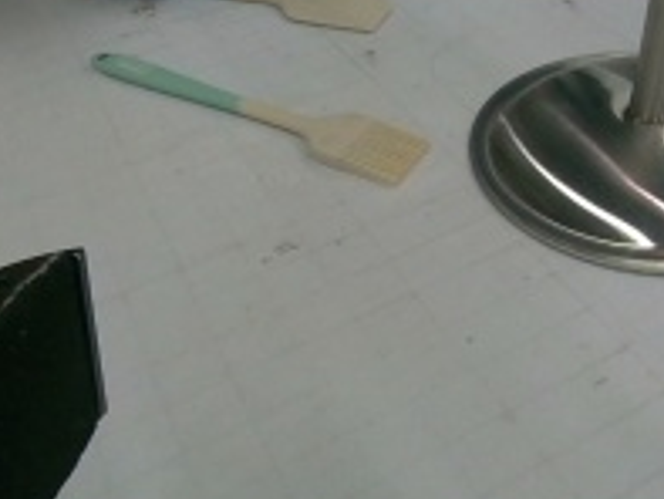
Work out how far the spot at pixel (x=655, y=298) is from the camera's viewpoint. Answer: around 25.1 cm
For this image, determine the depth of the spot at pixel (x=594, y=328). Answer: around 24.6 cm
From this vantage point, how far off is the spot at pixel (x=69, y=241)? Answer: around 31.1 cm
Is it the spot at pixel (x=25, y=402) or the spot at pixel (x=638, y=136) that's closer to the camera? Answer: the spot at pixel (x=25, y=402)
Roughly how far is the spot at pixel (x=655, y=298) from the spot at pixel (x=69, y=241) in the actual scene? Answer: around 23.1 cm
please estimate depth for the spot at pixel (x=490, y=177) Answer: around 30.3 cm
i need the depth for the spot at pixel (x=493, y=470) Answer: around 21.5 cm
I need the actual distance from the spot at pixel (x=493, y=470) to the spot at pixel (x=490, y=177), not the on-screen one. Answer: around 13.1 cm
